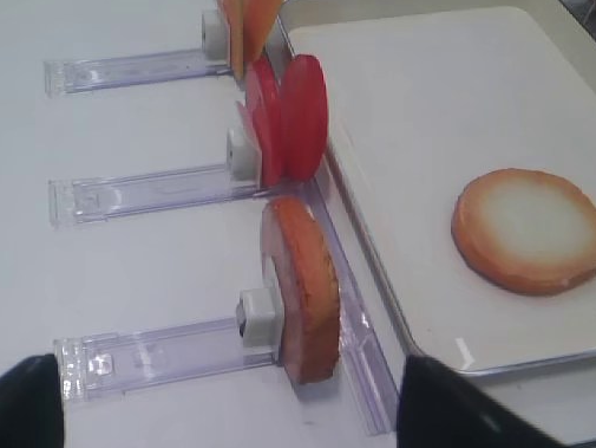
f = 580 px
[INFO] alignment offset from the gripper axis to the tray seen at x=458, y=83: Right: 19 centimeters / up: 2 centimeters.
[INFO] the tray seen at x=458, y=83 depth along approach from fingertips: 39 centimeters.
